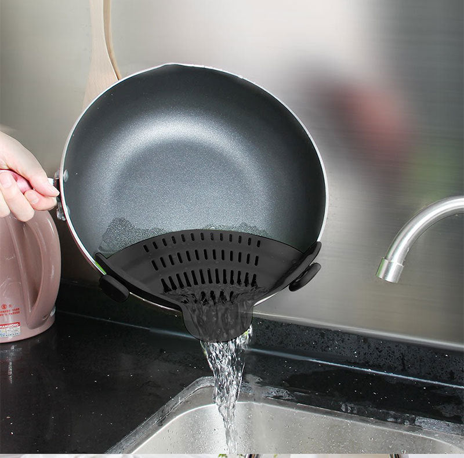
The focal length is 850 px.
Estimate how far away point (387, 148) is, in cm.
93.8
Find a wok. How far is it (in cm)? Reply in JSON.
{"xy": [194, 193], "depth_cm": 88.6}
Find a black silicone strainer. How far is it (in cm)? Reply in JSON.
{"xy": [207, 276], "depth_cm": 80.8}
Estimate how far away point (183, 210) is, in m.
0.883
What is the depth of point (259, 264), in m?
0.816
